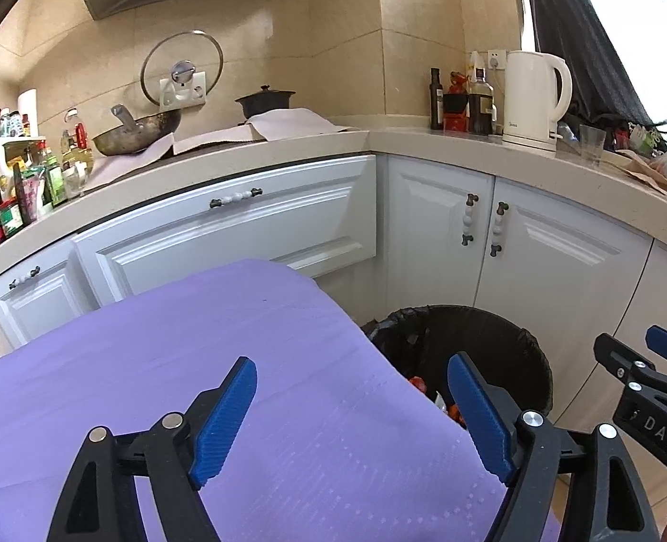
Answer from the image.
**Question:** between the point at column 268, row 311 and the point at column 515, row 117 which is further from camera
**Answer:** point at column 515, row 117

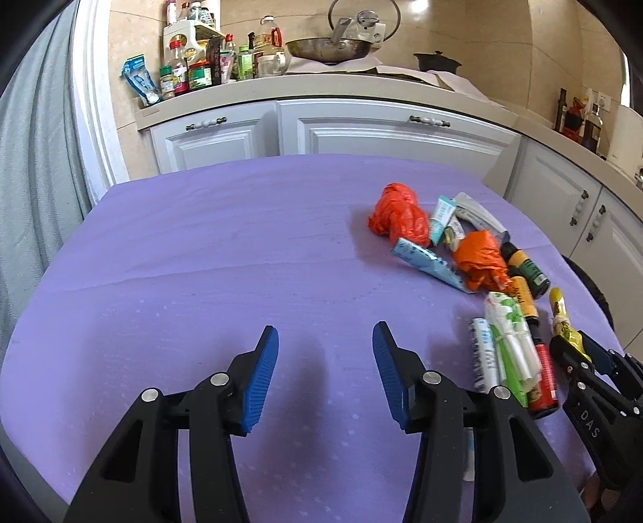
**Question:** between the point at column 375, row 475 and the point at column 245, row 195 which is further from camera
**Answer:** point at column 245, row 195

